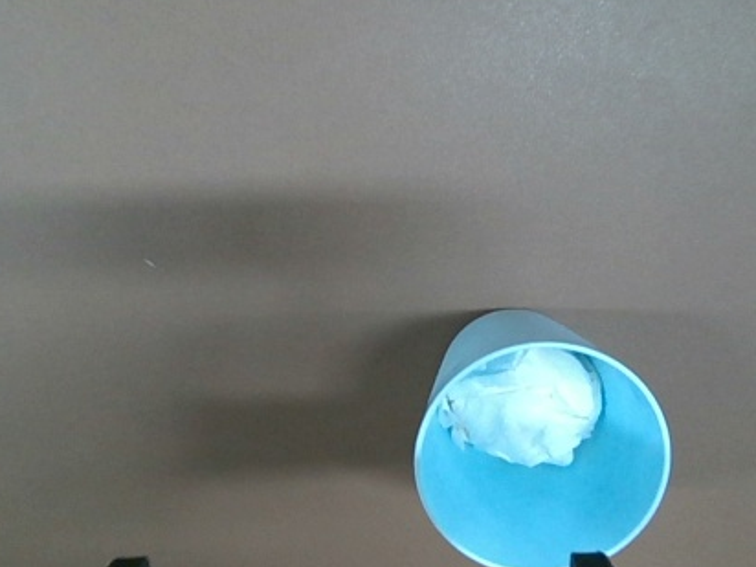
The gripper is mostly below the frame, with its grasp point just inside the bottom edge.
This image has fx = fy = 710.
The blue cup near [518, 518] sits 8.8 centimeters from the gripper's fingertips.
